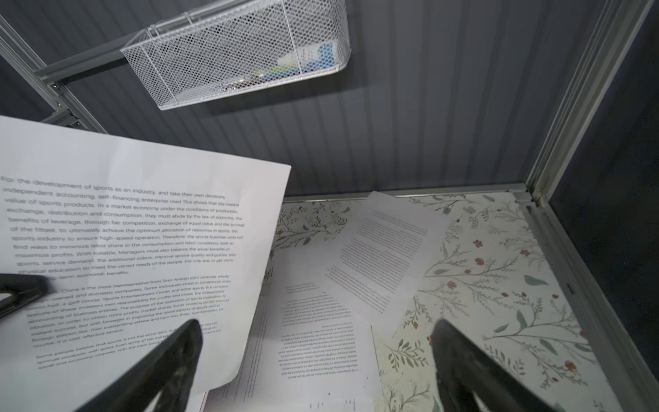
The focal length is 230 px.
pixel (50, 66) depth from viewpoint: 58.1 centimeters
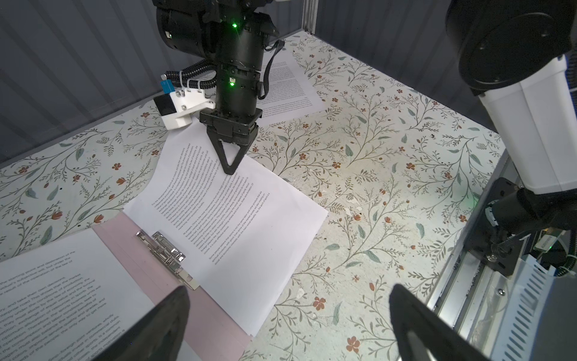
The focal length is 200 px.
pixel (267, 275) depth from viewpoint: 31.8 centimeters
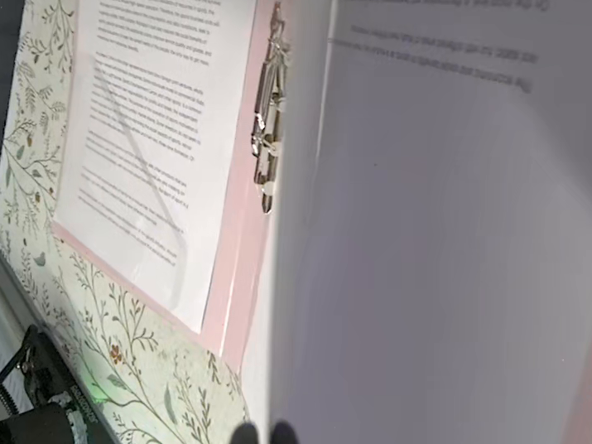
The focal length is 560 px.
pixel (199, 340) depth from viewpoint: 40.5 centimeters
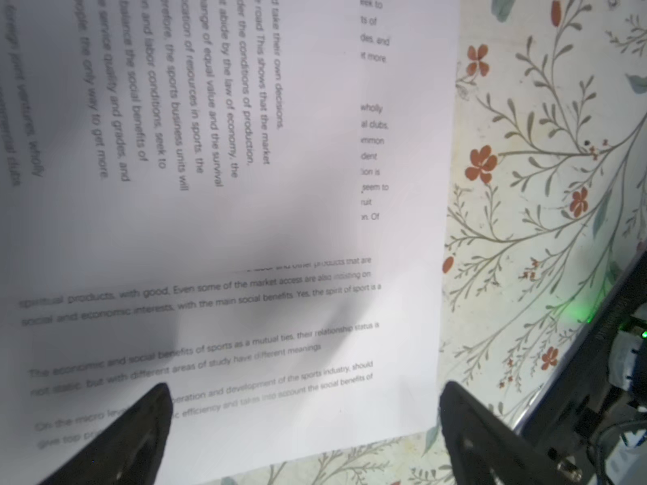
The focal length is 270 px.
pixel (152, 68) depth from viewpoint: 9.2 centimeters
